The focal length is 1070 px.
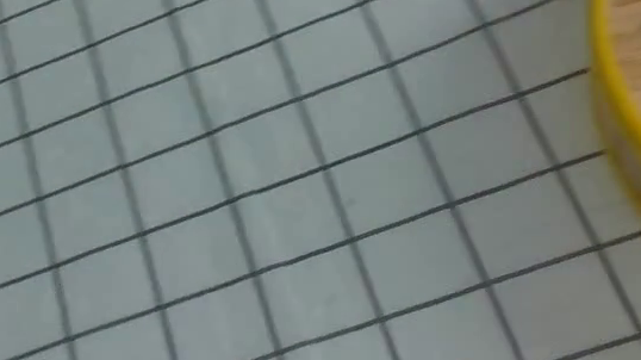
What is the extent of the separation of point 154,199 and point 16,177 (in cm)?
8.1

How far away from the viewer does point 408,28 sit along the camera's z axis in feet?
1.775

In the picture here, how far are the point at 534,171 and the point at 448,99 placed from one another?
0.054m

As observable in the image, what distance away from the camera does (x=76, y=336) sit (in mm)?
508

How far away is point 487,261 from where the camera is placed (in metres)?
0.483

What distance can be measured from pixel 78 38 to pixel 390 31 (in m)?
0.173

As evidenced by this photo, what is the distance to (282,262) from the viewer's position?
0.503m

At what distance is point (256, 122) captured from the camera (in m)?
0.537

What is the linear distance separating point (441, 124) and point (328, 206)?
0.216ft

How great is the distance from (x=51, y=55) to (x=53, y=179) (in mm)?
77

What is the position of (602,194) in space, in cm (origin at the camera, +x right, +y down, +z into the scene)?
(12.1, 0.6, 48.6)

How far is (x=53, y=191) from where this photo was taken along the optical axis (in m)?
0.545

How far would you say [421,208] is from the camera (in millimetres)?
500

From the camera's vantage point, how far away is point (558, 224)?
19.04 inches

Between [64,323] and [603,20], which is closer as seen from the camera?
[603,20]

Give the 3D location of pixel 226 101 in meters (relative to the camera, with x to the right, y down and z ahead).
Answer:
(-0.047, -0.040, 0.545)

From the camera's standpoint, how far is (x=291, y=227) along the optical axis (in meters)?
0.509

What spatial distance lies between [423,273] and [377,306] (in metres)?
0.025

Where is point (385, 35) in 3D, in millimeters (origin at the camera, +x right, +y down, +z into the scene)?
(32, -72, 542)
